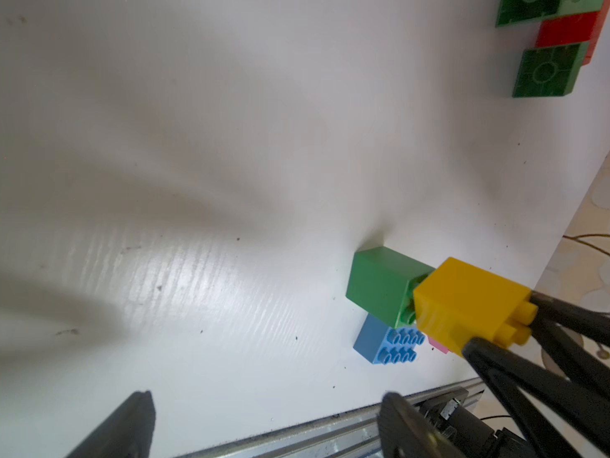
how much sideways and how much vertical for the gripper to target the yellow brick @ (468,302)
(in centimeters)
right: 10.4 centimetres and up: 0.1 centimetres

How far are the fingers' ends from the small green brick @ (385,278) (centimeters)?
10.4 centimetres

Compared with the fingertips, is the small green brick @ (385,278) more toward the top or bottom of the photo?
top

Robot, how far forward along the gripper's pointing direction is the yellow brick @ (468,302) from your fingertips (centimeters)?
5.3 centimetres

